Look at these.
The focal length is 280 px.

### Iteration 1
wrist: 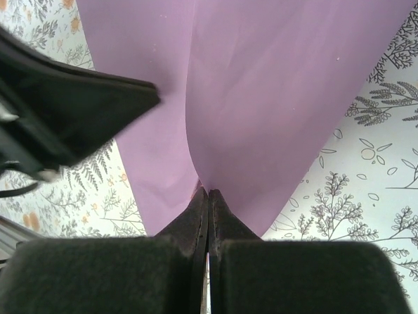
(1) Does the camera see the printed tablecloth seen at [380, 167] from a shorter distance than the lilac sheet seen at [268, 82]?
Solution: yep
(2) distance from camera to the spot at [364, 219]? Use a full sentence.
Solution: The distance between the lens and the spot at [364, 219] is 190 mm.
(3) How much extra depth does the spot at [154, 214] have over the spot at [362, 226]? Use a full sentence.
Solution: Behind the spot at [362, 226], at a greater camera distance, sits the spot at [154, 214], by 128 mm.
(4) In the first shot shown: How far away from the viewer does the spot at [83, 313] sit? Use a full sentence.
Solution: The spot at [83, 313] sits 29 mm from the camera.

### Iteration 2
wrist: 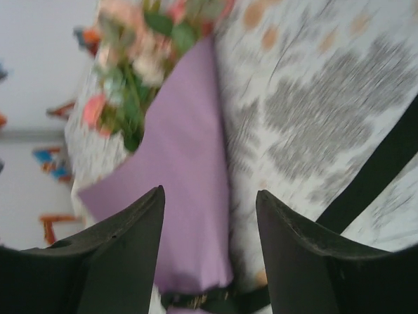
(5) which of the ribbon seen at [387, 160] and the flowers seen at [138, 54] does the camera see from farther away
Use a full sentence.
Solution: For the ribbon seen at [387, 160] versus the flowers seen at [138, 54], the deeper object is the flowers.
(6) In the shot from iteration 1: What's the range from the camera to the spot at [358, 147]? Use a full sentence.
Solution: The spot at [358, 147] has a depth from the camera of 186 mm.
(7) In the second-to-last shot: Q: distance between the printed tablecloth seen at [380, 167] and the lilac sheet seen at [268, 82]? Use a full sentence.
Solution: The distance from the printed tablecloth seen at [380, 167] to the lilac sheet seen at [268, 82] is 97 mm.
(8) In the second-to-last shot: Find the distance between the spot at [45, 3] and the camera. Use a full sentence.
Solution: Relative to the camera, the spot at [45, 3] sits at a depth of 399 mm.
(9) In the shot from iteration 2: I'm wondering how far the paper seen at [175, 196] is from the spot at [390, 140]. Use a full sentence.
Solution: distance from the spot at [390, 140] to the paper seen at [175, 196] is roughly 259 mm
